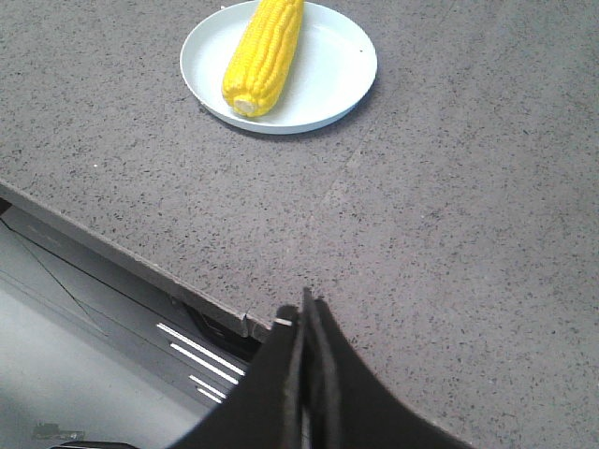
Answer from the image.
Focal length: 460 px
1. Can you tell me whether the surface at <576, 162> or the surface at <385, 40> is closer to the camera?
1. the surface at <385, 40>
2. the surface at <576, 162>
2. the surface at <576, 162>
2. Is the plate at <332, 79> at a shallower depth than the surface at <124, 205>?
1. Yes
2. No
2. No
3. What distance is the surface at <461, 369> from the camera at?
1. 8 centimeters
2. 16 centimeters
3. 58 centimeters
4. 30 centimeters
4. 30 centimeters
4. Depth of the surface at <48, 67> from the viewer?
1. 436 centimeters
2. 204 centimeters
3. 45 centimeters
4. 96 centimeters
3. 45 centimeters
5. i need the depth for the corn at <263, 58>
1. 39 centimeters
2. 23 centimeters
1. 39 centimeters
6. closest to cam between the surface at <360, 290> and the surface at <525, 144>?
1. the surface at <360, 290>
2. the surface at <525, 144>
1. the surface at <360, 290>
